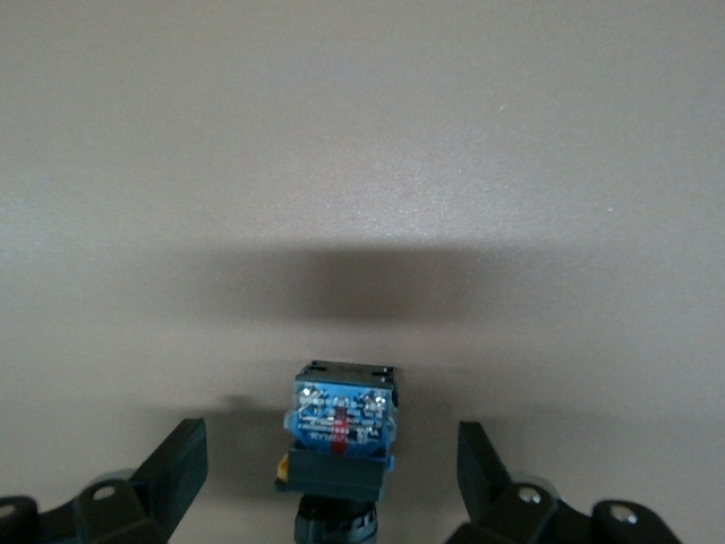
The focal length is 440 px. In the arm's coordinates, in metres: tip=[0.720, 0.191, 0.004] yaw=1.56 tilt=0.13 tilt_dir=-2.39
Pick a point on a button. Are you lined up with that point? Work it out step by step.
Button: at (339, 426)
Spot straight below the gripper: (336, 433)
Offset right in the picture ~ 0.004 m
Offset up in the picture ~ 0.009 m
Picture right, in the arm's axes = (cos(yaw), sin(yaw)) = (cos(1.56), sin(1.56)) = (0.011, 1.000)
Picture up, in the arm's axes = (-sin(yaw), cos(yaw)) = (-1.000, 0.011)
Move = offset right * picture right + offset up * picture up = 0.004 * (0.011, 1.000) + 0.009 * (-1.000, 0.011) = (-0.009, 0.004) m
New position = tip + move = (0.720, 0.191) + (-0.009, 0.004) = (0.711, 0.195) m
Distance to move = sqrt((-0.009)**2 + 0.004**2) = 0.010 m
Lined up (within 0.02 m)? 0.010 < 0.02, so yes
